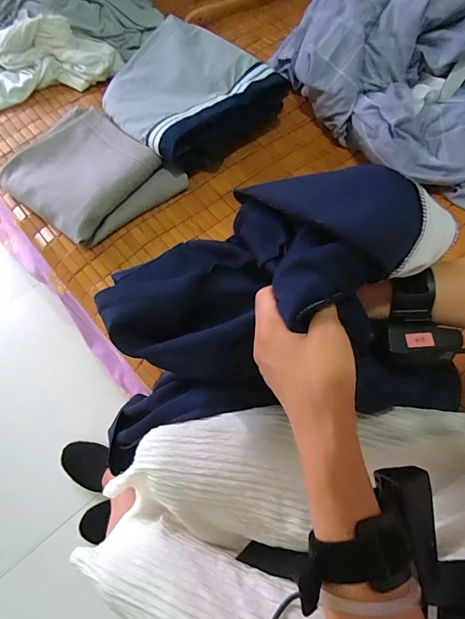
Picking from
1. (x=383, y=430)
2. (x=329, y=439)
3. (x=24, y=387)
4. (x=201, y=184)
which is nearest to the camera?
(x=329, y=439)

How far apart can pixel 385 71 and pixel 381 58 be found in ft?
0.070

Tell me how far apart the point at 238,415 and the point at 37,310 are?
964 mm

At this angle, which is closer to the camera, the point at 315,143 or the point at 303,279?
the point at 303,279

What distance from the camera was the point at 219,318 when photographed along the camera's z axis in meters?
0.349

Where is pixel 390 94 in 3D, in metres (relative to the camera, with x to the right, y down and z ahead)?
(0.266, -0.360, 0.644)

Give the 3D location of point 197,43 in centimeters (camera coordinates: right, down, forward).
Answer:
(-5.9, -45.9, 67.8)

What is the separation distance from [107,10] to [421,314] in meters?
0.867

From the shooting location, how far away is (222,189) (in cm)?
63.9

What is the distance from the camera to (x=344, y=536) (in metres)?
0.202

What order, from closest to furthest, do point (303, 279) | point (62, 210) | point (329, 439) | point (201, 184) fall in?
point (329, 439) < point (303, 279) < point (62, 210) < point (201, 184)

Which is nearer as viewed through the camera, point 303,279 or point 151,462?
point 303,279

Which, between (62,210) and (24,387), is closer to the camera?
(62,210)

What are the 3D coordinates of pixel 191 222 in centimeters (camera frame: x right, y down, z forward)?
(-6.5, -13.9, 61.7)

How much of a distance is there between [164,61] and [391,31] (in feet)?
1.251

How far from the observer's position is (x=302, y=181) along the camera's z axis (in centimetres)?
30.6

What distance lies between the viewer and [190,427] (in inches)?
16.79

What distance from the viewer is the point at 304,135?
2.350ft

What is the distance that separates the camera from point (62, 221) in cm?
58.4

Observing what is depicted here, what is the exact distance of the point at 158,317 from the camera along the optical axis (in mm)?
350

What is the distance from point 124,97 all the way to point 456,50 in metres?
0.551

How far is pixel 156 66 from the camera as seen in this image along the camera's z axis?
0.682 m

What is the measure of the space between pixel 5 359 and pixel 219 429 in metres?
0.981
